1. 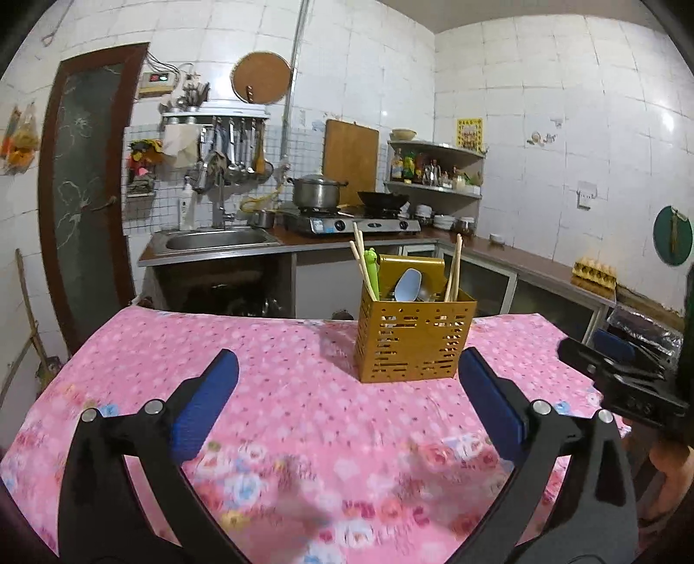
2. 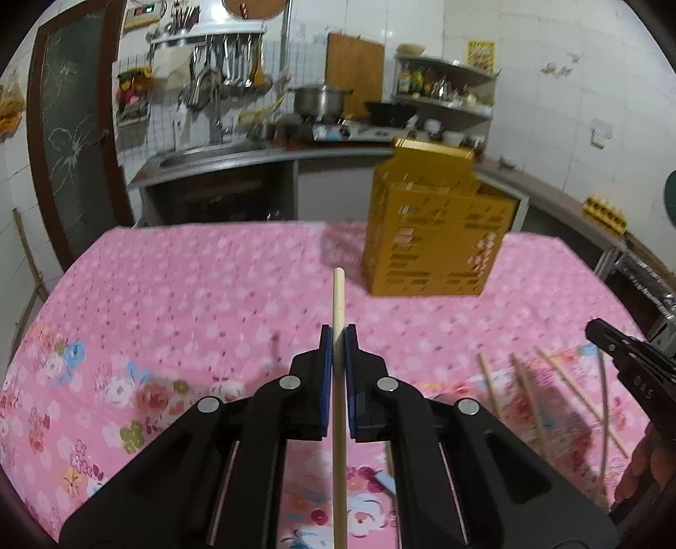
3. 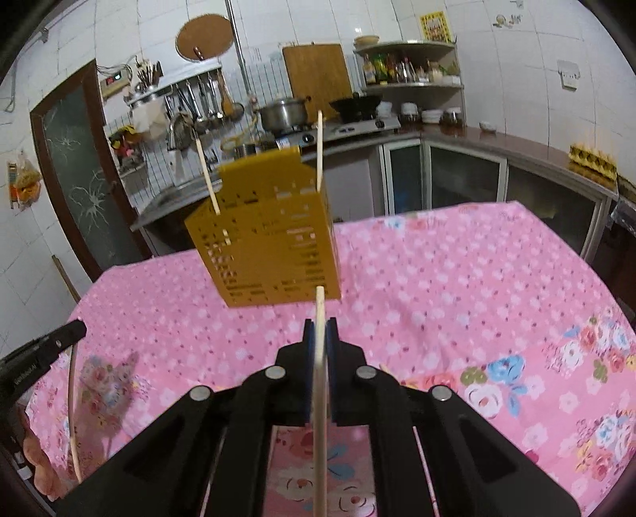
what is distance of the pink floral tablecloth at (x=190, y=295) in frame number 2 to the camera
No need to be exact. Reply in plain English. The pink floral tablecloth at (x=190, y=295) in frame number 2 has a depth from the camera of 27 cm.
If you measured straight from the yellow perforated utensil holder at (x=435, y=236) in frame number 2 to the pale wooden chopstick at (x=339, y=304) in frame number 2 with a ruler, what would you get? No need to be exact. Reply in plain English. The distance of the yellow perforated utensil holder at (x=435, y=236) in frame number 2 from the pale wooden chopstick at (x=339, y=304) in frame number 2 is about 17 cm.
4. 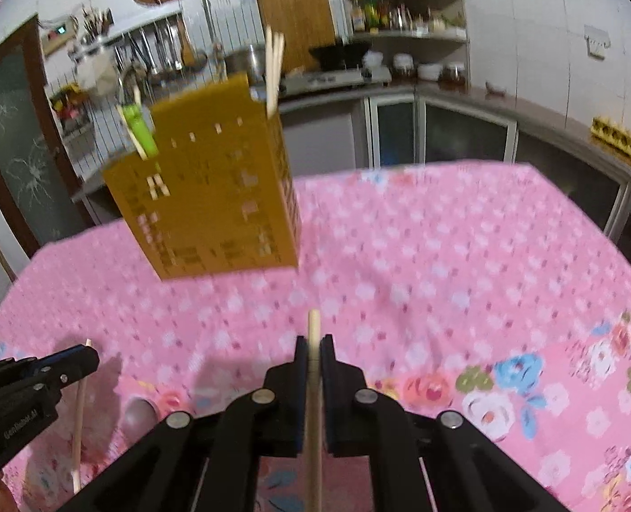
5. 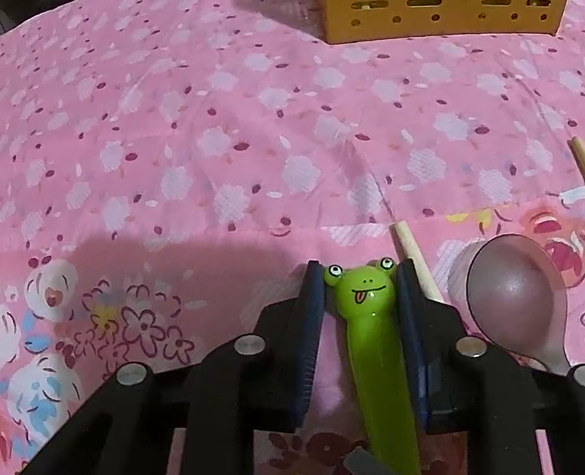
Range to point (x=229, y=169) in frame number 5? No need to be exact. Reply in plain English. The distance from the camera to point (x=229, y=169) in frame number 5 is 16 cm.
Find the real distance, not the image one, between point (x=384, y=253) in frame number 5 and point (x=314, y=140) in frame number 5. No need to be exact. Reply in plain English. The direct distance between point (x=384, y=253) in frame number 5 and point (x=314, y=140) in frame number 5 works out to 6 cm.
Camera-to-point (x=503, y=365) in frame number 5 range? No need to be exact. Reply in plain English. Point (x=503, y=365) in frame number 5 appears at a camera distance of 7 cm.
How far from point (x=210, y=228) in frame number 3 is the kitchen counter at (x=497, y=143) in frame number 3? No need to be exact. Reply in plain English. A straight line from the kitchen counter at (x=497, y=143) in frame number 3 to point (x=210, y=228) in frame number 3 would be 124 cm long.
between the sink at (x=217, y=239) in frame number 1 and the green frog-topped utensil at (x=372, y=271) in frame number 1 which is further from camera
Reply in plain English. Of the sink at (x=217, y=239) in frame number 1 and the green frog-topped utensil at (x=372, y=271) in frame number 1, the one farther from the camera is the sink.
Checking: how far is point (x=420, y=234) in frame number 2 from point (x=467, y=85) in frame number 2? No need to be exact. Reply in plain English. Taking depth into account, point (x=420, y=234) in frame number 2 and point (x=467, y=85) in frame number 2 are 193 cm apart.
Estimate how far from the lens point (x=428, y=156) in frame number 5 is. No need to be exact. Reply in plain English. From the lens, point (x=428, y=156) in frame number 5 is about 15 cm away.
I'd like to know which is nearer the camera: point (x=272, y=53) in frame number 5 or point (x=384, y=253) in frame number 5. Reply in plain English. Between point (x=384, y=253) in frame number 5 and point (x=272, y=53) in frame number 5, the nearer to the camera turns out to be point (x=384, y=253) in frame number 5.
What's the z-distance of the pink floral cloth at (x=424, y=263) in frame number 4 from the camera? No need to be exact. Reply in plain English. The picture puts the pink floral cloth at (x=424, y=263) in frame number 4 at a depth of 22 cm.
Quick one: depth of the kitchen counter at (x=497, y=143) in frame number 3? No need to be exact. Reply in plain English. The estimated depth of the kitchen counter at (x=497, y=143) in frame number 3 from the camera is 83 cm.
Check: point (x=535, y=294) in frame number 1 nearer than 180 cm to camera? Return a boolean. True
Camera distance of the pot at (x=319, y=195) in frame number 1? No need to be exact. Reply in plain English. The pot at (x=319, y=195) in frame number 1 is at a depth of 128 cm.
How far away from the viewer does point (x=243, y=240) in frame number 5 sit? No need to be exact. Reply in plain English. Measured from the camera, point (x=243, y=240) in frame number 5 is 14 cm away.
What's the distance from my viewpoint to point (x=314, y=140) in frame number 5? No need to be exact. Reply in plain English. The z-distance from the camera to point (x=314, y=140) in frame number 5 is 16 cm.
